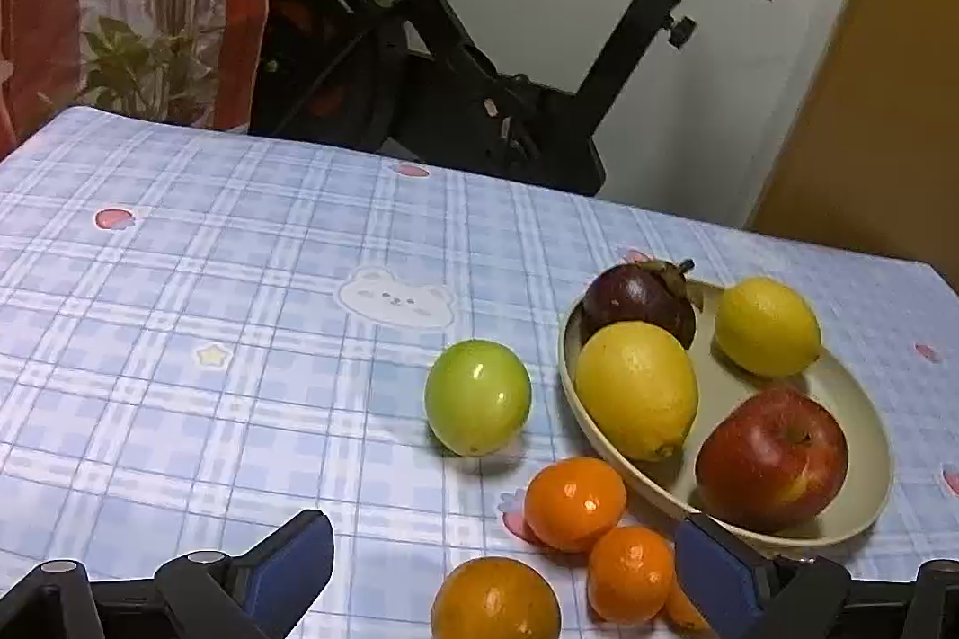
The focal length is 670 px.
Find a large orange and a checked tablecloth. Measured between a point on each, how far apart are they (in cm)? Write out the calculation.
Large orange: at (495, 621), depth ≈ 19.5 cm
Checked tablecloth: at (156, 332), depth ≈ 29.8 cm
Gap across the image ≈ 19.2 cm
Depth gap = 29.8 − 19.5 = 10.3 cm
Total distance = √(gap across the image² + depth gap²) = √(19.2² + 10.3²) = 21.8 cm
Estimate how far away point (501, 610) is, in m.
0.197
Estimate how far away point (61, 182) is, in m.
0.376
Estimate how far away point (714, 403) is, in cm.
35.4
